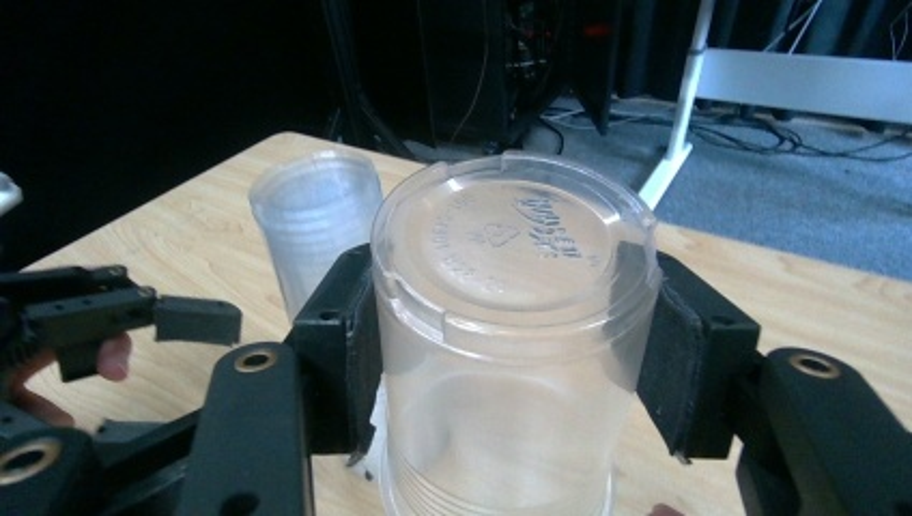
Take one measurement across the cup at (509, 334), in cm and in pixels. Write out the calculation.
True span: about 4.6 cm
Opposite edges: (381, 334), (646, 334)
Span in the image = 646 - 381 = 265 px
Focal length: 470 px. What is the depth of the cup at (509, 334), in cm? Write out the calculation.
Depth = focal length * true span / span in the image = 470 * 4.6 / 265 = 8.2 cm
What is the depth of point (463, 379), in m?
0.076
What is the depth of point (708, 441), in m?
0.077
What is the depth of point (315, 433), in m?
0.077
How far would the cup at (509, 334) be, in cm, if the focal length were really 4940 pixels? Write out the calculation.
Depth = focal length * true span / span in the image = 4940 * 4.6 / 265 = 85.8 cm
